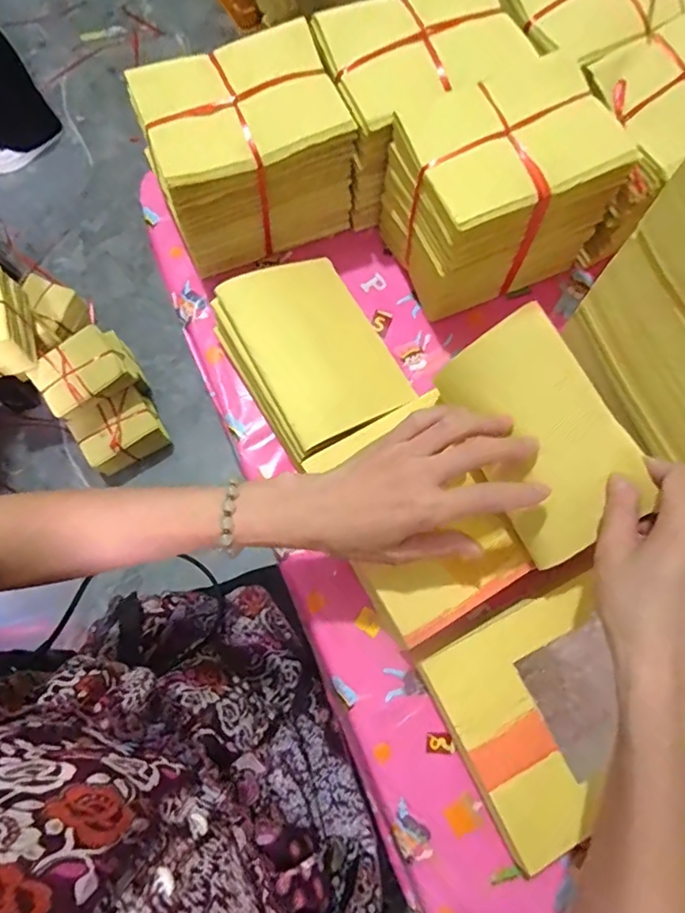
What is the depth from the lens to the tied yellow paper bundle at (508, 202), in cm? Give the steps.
Edges: (380, 233), (624, 129)
Real span across the view ≈ 23.5 cm
Span in pixels = √((624 - 380)² + (233 - 129)²) = 265 px
Focal length ≈ 540 px
Distance from the camera = focal length × real span / span in pixels = 540 × 23.5 / 265 = 47.9 cm
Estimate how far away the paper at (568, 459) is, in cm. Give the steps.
Edges: (477, 339), (593, 542)
Real span across the view ≈ 16.0 cm
Span in pixels = √((593 - 477)² + (542 - 339)²) = 234 px
Distance from the camera = focal length × real span / span in pixels = 540 × 16.0 / 234 = 36.9 cm
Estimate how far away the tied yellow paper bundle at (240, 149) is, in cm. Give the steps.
Edges: (222, 47), (286, 252)
Real span across the view ≈ 19.6 cm
Span in pixels = √((286 - 222)² + (252 - 47)²) = 215 px
Distance from the camera = focal length × real span / span in pixels = 540 × 19.6 / 215 = 49.2 cm
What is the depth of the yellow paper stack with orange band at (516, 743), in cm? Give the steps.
Edges: (483, 623), (590, 832)
Real span across the view ≈ 18.4 cm
Span in pixels = √((590 - 483)² + (832 - 623)²) = 235 px
Distance from the camera = focal length × real span / span in pixels = 540 × 18.4 / 235 = 42.3 cm
